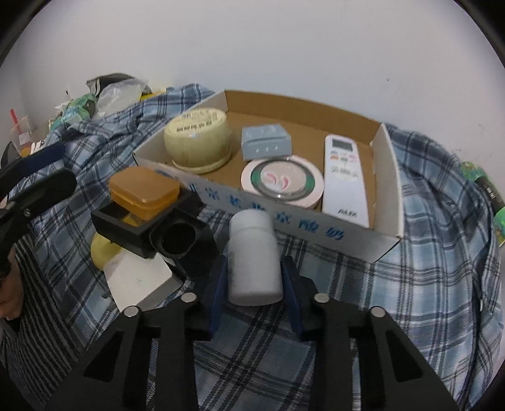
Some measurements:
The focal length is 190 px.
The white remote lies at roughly 14.8 cm from the camera.
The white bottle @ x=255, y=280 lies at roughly 9.5 cm from the camera.
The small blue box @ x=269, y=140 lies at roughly 17.0 cm from the camera.
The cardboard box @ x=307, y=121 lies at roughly 24.3 cm from the camera.
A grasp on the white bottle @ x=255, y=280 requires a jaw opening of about 3.0 cm.
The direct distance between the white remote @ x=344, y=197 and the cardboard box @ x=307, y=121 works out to 14.8 cm.
